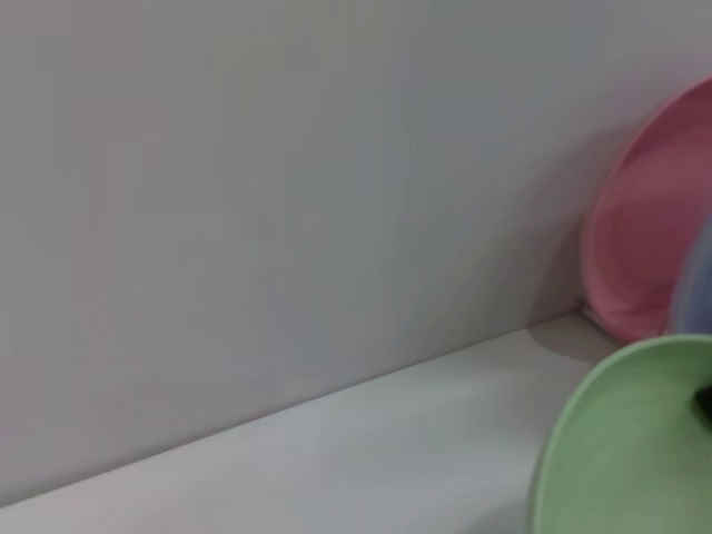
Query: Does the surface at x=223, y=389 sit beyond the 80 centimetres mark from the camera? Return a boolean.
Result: false
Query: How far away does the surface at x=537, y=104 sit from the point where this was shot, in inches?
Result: about 16.1 inches
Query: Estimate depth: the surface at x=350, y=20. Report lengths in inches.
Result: about 12.9 inches
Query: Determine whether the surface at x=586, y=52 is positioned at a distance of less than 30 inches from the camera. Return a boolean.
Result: true
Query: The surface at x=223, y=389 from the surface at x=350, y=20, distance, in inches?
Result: about 9.2 inches
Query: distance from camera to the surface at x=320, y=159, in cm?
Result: about 36.5 centimetres
